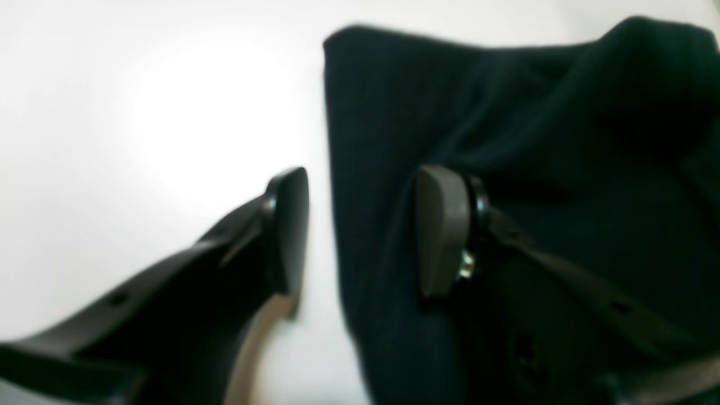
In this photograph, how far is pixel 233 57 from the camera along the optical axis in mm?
140

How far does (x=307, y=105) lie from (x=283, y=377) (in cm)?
11.6

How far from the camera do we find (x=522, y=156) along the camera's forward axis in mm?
130

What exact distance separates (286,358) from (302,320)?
0.051 ft

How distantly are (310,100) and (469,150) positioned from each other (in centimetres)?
7.6

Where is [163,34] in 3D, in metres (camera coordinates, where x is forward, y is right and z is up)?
(0.134, -0.090, 0.076)

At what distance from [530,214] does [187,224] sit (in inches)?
5.72

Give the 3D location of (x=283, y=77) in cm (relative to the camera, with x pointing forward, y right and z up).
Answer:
(14.4, -3.9, 6.0)

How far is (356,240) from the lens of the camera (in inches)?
4.52

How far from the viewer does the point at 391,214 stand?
11.7cm

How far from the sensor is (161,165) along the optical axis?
0.405 feet

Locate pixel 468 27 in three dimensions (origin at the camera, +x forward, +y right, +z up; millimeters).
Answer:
(182, 61, 107)

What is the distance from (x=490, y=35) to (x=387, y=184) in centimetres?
13.3

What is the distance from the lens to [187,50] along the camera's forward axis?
0.135m

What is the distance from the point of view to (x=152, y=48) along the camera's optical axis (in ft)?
0.433

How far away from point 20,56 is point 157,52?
4.9 cm

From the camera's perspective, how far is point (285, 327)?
12.3cm

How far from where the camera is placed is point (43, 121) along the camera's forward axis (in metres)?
0.116
